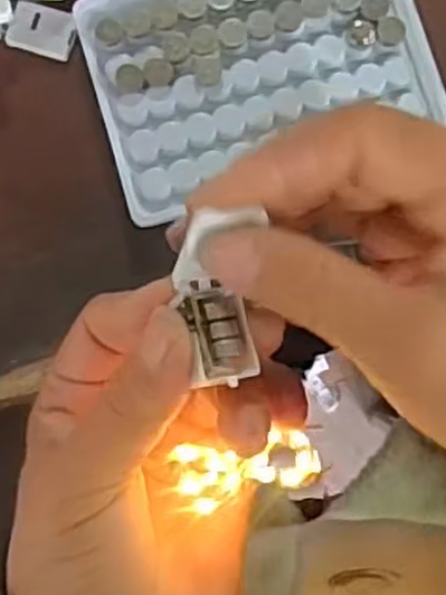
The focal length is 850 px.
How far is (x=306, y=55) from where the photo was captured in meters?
0.334

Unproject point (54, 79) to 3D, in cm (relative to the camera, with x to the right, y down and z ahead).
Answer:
(-7.0, -9.0, 34.7)

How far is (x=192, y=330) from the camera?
0.221 m

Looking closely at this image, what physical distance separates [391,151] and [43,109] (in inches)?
7.46

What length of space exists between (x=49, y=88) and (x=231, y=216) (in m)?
0.167

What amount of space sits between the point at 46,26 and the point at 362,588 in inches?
9.70

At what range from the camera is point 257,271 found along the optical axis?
21.4cm

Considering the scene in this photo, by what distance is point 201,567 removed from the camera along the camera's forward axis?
251 mm

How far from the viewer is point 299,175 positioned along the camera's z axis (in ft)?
0.673

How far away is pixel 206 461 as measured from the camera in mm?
242

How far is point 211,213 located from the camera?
210 millimetres

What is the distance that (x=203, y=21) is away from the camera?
0.329m

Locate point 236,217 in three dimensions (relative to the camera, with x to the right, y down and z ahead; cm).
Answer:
(0.3, -2.0, 21.2)

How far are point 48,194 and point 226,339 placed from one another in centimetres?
14.6

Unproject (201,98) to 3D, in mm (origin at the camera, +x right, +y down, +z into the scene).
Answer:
(-8, -78, 332)

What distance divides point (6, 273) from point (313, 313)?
0.168m

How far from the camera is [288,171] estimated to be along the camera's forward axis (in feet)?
0.672
